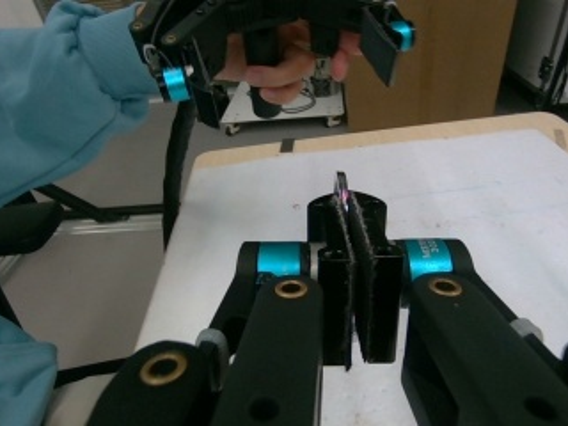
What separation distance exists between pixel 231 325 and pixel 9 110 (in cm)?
33.2

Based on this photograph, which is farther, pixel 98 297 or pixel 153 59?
pixel 98 297

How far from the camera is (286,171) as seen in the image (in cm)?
53.5

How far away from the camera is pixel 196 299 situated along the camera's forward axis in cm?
36.7

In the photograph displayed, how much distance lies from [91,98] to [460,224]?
1.210 ft

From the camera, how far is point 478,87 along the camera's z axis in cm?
190.4

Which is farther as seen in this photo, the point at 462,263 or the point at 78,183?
the point at 78,183

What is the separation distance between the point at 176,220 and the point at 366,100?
5.466 feet

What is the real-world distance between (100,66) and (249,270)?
0.959 ft

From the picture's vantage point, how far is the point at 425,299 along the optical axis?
6.6cm

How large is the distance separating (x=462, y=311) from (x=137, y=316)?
133.3 cm

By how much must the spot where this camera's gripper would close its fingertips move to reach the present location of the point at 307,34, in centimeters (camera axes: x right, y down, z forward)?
(0.3, -13.2, 15.8)

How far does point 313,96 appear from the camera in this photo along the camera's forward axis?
2376 mm

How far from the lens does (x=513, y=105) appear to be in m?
2.059

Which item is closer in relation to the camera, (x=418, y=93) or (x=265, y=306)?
(x=265, y=306)

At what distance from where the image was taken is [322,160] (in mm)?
545

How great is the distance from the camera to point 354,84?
1.904m

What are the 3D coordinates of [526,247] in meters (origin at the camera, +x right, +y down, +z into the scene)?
(0.235, 0.034, 0.360)

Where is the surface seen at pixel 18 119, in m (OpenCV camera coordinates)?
(-0.212, -0.075, 0.318)

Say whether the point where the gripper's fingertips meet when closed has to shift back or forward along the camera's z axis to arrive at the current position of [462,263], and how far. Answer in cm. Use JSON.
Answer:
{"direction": "back", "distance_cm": 3.1}

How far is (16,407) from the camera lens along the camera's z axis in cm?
40.2

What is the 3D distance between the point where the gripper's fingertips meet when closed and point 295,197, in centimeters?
36.8

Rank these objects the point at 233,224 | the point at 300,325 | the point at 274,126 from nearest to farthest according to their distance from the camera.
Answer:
the point at 300,325, the point at 233,224, the point at 274,126

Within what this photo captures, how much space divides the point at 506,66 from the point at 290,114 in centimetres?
131.8

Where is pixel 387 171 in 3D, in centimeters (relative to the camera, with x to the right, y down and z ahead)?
(13.7, -5.5, 50.2)

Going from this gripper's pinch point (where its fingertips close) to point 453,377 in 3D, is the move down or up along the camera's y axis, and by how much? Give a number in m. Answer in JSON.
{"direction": "down", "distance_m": 0.017}

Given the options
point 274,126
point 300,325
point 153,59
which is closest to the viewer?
point 300,325
